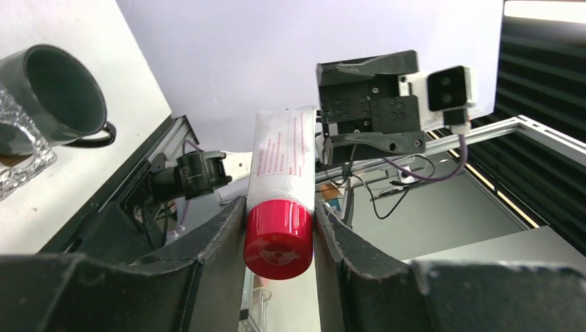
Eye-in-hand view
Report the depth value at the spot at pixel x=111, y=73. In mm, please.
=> 560 millimeters.
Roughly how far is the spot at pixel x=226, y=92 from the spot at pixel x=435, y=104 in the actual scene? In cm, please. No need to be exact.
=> 60 centimeters.
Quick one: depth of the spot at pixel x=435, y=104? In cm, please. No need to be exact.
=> 32 centimeters.
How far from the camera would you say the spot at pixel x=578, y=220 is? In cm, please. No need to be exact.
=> 235 centimeters.
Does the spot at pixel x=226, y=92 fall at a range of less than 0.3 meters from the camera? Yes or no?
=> No.
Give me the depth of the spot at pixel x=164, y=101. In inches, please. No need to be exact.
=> 29 inches.
